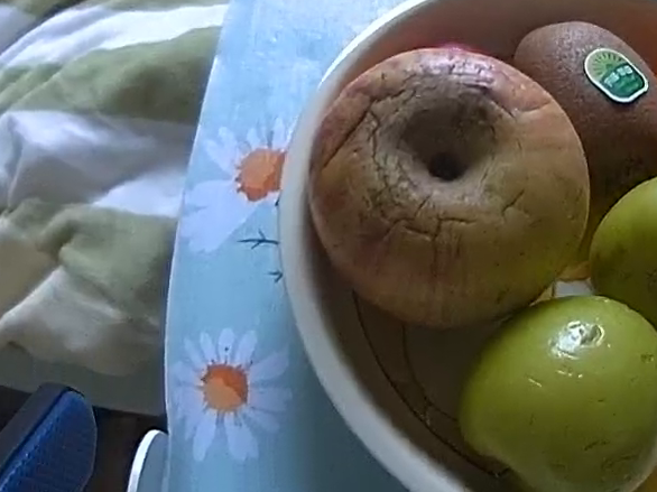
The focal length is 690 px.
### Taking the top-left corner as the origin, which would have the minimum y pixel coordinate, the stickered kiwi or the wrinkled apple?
The stickered kiwi.

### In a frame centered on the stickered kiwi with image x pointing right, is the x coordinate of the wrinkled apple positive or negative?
Negative.

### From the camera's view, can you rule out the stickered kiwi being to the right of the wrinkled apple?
No.

